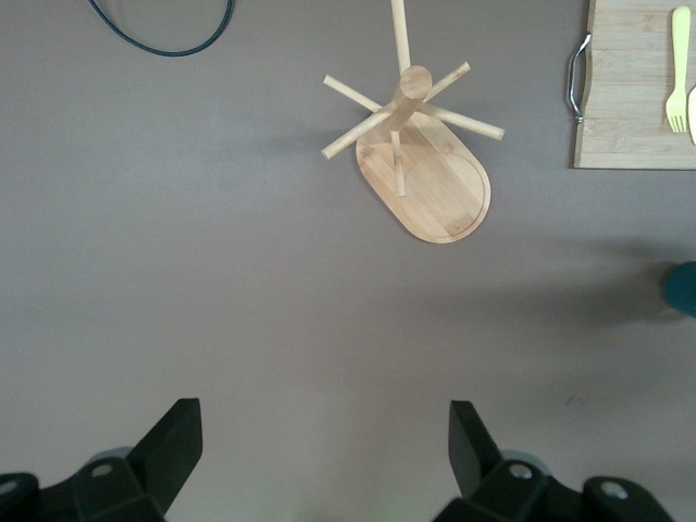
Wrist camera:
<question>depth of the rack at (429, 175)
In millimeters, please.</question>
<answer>Looks like 597 millimeters.</answer>
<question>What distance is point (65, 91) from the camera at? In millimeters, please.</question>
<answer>I'd say 591 millimeters.</answer>
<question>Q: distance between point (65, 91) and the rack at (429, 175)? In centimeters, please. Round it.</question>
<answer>Approximately 53 centimeters.</answer>
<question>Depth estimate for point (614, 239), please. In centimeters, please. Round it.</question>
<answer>About 62 centimeters.</answer>
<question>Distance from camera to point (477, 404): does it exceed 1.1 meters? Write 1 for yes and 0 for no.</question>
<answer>0</answer>
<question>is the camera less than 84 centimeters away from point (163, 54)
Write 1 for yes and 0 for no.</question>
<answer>1</answer>
